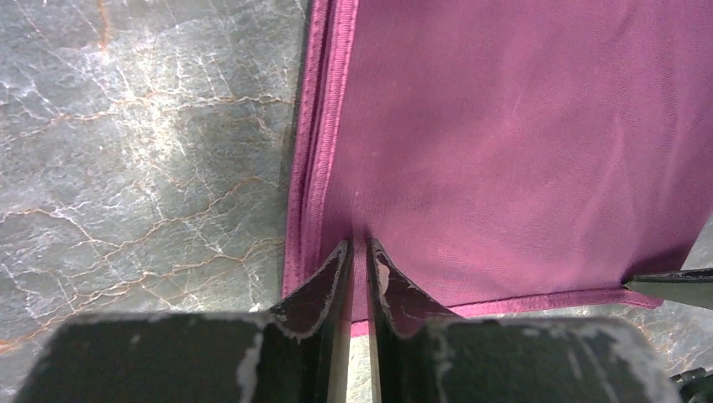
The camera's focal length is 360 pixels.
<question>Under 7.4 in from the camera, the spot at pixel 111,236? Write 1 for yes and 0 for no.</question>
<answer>1</answer>
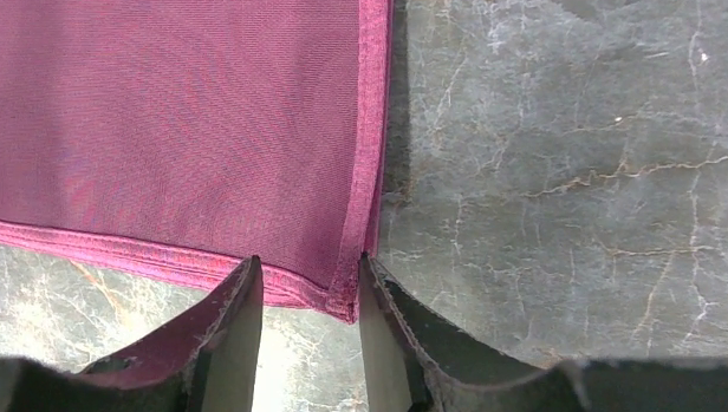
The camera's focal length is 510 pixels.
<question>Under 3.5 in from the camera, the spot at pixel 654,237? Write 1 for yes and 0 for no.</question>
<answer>0</answer>
